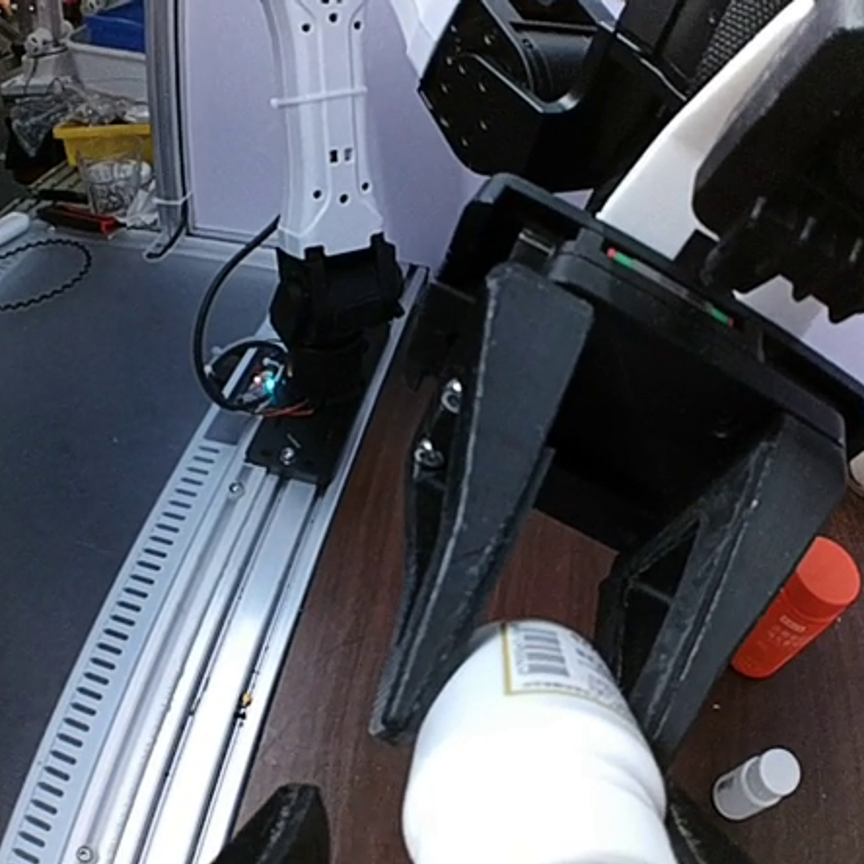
If this photo were cropped to just its right half, would most of the small white bottle at (750, 789) survive the crop?
Answer:
Yes.
If the robot kept only the right half of the image, would the small white bottle at (750, 789) still be visible?
Answer:
Yes.
